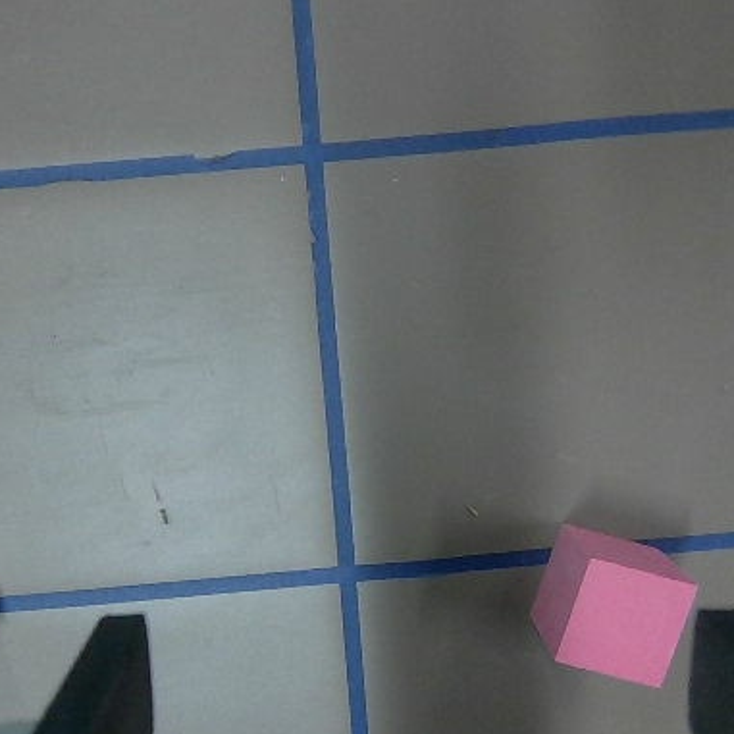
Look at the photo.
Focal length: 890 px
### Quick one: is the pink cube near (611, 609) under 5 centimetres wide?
no

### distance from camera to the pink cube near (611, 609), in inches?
around 18.4 inches

